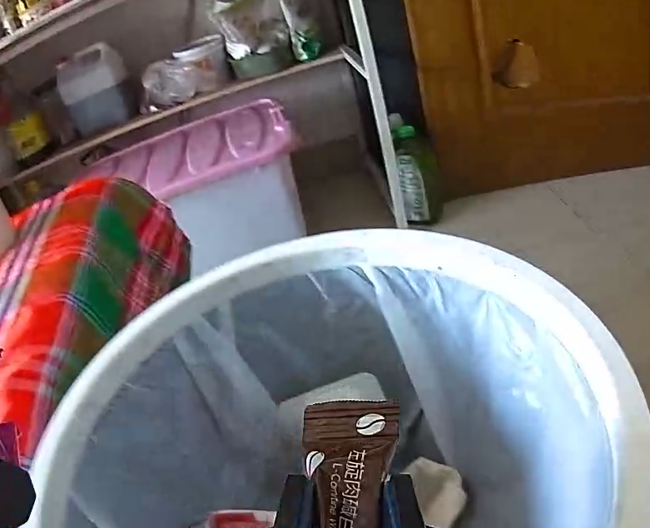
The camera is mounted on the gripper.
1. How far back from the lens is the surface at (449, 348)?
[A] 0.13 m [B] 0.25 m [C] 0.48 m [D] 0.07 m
B
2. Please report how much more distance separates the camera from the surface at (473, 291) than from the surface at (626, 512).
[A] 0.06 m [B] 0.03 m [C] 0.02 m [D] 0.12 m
D
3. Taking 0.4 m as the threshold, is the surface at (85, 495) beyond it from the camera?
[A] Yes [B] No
B
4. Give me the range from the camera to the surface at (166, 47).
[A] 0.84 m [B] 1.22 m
B
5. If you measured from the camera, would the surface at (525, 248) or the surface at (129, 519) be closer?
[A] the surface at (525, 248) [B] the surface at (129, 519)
B
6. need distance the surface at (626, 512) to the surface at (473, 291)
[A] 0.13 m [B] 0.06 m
A
